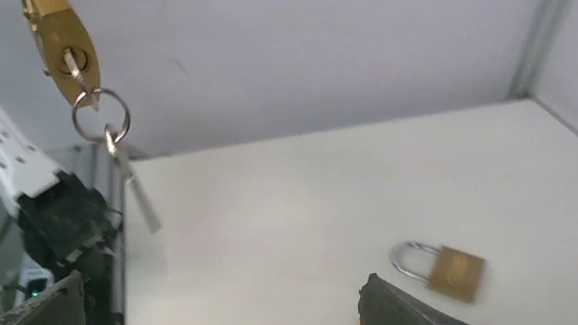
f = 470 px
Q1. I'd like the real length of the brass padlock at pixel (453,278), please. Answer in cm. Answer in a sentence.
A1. Physically, the brass padlock at pixel (453,278) is about 10.1 centimetres in length.

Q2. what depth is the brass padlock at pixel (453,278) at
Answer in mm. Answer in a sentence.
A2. From the viewpoint of this photo, the brass padlock at pixel (453,278) is 525 millimetres away.

